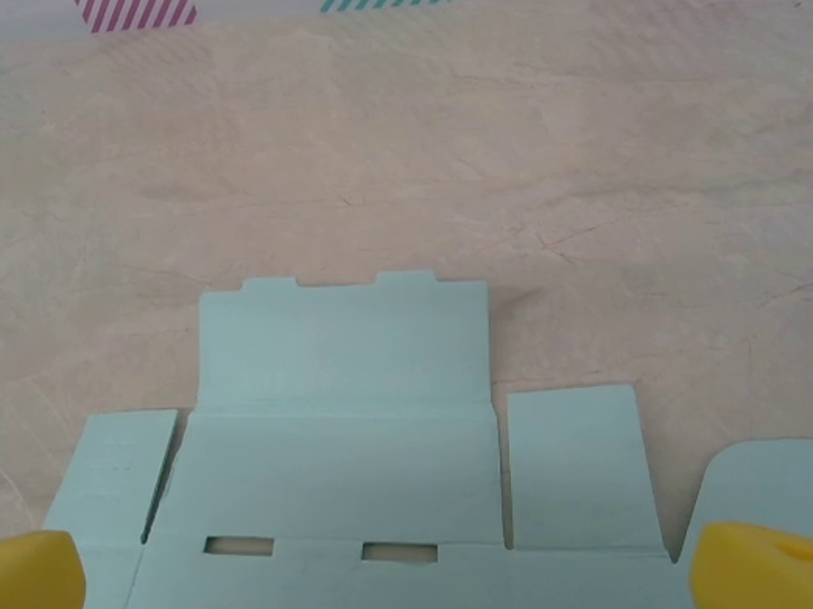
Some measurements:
If the gripper moves 3cm in the direction it points, is it still short of the cutout at (376,552), or not? Write 1 for yes and 0 for no.
1

Does the direction the gripper faces take it within 3cm of the cutout at (376,552)? Write 1 for yes and 0 for no.
0

